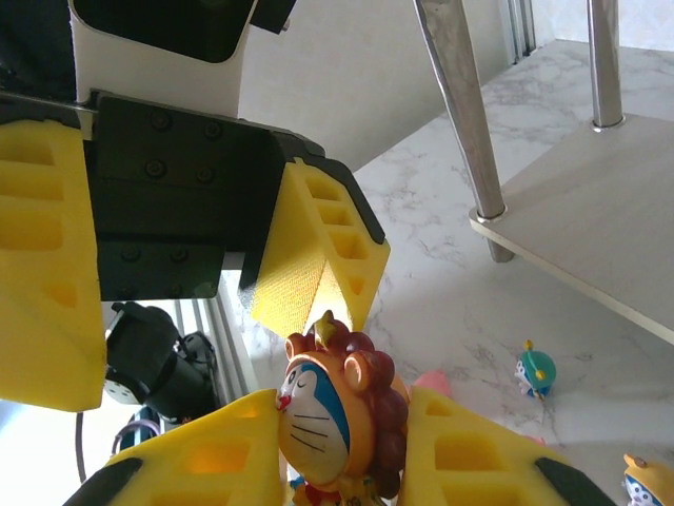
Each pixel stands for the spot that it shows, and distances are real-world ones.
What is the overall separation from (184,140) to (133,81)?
22 millimetres

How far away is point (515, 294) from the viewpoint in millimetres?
413

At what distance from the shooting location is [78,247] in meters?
0.076

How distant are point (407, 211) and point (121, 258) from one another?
473 millimetres

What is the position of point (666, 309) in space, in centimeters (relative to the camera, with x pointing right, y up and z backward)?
(22.5, -3.6, -28.0)

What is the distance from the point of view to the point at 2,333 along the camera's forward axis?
6.5cm

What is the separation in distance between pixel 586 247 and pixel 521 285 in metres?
0.088

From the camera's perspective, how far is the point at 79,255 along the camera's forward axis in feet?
0.247

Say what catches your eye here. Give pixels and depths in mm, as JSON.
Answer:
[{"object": "lion-maned figurine", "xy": [337, 411], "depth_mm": 73}]

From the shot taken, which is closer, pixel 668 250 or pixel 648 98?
pixel 668 250

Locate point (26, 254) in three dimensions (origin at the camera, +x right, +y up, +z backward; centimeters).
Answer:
(-5.4, 0.0, -7.1)

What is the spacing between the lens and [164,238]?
0.145m

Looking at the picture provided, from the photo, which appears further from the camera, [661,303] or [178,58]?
[661,303]

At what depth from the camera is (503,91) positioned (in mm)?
682

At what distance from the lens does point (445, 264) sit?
1.571ft

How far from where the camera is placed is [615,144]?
403 mm

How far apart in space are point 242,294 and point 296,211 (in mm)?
54

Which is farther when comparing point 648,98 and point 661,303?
point 648,98
